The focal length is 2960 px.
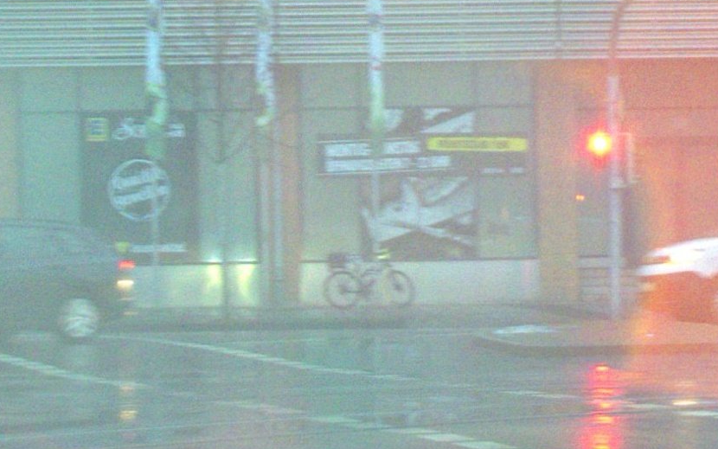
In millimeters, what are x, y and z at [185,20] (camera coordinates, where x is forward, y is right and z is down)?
(54411, -3183, -3724)

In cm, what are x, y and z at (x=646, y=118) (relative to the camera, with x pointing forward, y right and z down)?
(4877, 472, -172)

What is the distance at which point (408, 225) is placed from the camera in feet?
187

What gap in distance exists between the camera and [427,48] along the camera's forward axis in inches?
2216

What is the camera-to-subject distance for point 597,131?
5693 centimetres

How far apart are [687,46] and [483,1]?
396 cm

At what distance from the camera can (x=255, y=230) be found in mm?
56837

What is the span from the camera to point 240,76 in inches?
2239

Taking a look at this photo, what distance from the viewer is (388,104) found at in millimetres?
56932

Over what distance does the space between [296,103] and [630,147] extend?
8183 millimetres

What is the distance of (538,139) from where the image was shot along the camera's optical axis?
57.1m

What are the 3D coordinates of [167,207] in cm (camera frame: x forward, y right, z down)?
(5672, -367, -34)

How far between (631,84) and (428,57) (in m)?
5.03

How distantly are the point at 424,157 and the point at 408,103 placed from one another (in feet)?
8.68

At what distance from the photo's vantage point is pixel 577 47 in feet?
186

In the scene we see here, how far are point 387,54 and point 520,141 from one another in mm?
3098

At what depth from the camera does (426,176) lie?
56.9m

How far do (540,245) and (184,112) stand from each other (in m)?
7.56
